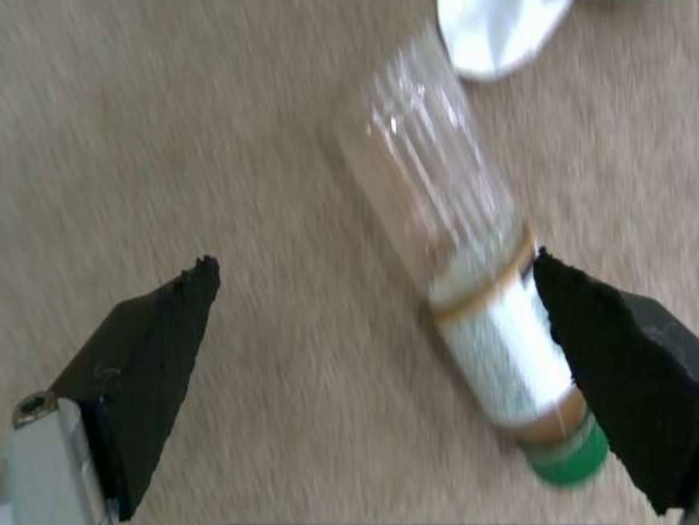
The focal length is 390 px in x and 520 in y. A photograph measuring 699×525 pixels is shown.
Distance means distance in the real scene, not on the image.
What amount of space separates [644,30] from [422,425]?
0.834 ft

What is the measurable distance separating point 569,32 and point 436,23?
0.309 ft

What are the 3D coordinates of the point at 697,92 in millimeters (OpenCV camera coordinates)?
(256, -93, 287)

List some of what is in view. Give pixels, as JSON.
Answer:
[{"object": "clear bottle", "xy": [459, 264]}, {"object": "green cap", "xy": [575, 456]}]

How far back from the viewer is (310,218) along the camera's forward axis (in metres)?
0.205

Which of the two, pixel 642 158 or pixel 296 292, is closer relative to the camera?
pixel 296 292

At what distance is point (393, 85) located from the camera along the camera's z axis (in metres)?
0.194

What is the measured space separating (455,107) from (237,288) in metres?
0.132

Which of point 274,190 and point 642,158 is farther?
point 642,158

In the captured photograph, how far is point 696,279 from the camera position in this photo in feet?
0.893

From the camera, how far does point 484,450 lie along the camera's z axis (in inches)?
8.28

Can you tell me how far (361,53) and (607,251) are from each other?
0.175 m

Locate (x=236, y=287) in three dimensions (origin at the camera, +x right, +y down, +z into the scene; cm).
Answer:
(-5.9, 1.0, 20.1)

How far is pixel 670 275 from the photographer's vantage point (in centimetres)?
26.2

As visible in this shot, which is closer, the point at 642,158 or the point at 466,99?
the point at 466,99

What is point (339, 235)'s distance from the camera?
205 millimetres

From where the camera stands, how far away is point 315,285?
204mm

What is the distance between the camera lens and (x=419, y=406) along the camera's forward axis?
208 mm
